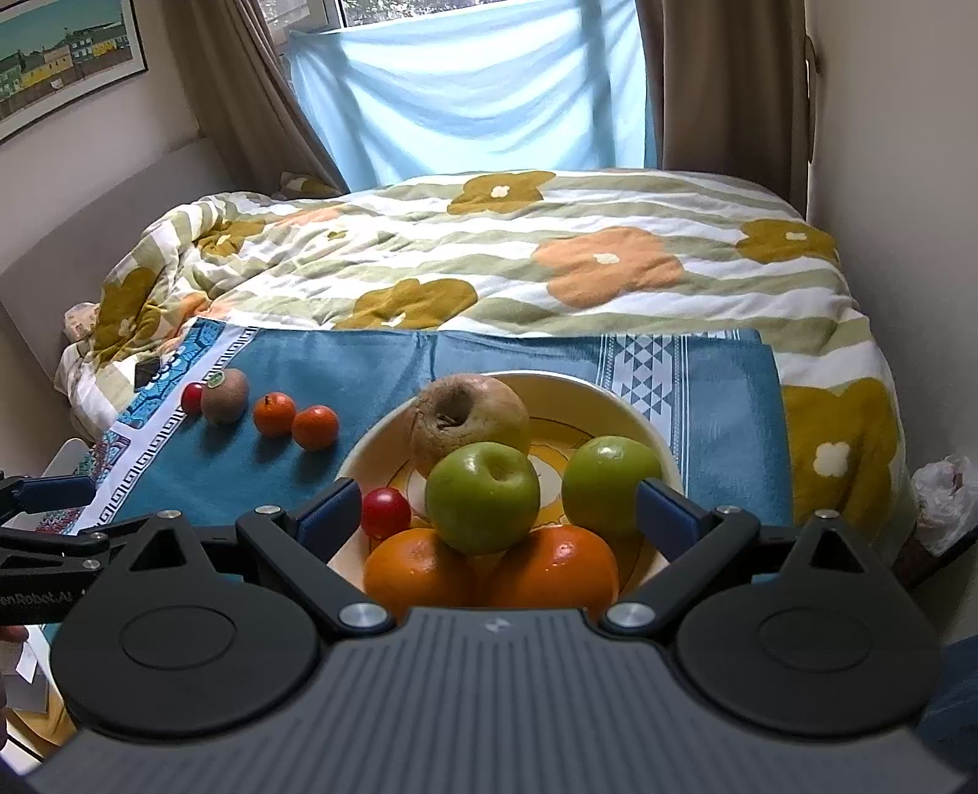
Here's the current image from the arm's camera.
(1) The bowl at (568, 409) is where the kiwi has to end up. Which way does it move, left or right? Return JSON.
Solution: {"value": "right"}
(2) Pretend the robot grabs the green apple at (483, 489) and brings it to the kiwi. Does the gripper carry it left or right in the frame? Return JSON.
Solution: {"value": "left"}
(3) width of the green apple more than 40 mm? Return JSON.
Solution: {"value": true}
